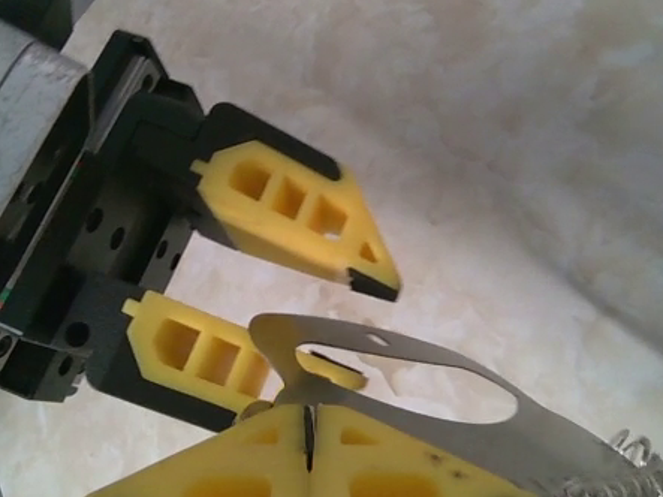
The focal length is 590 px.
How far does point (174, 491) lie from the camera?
0.07m

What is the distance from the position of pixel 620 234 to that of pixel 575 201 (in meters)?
0.03

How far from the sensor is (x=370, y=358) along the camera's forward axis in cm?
32.7

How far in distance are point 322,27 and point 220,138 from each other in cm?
30.6

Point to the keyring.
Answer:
[488,437]

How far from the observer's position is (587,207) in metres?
0.30

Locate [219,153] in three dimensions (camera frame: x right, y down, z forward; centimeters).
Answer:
(-3.0, -2.5, 15.5)

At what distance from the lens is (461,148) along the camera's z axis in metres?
0.34

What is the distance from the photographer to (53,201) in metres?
0.15

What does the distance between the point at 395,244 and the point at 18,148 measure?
26.5cm

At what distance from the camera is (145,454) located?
376 mm

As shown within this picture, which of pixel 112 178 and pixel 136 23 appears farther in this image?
pixel 136 23

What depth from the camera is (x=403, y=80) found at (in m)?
0.38

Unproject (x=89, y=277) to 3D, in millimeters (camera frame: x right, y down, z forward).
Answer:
(-62, 7, 148)

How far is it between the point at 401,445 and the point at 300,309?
282mm

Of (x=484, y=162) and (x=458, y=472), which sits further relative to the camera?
(x=484, y=162)

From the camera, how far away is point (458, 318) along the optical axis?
0.31m

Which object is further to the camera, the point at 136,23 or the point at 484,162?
the point at 136,23
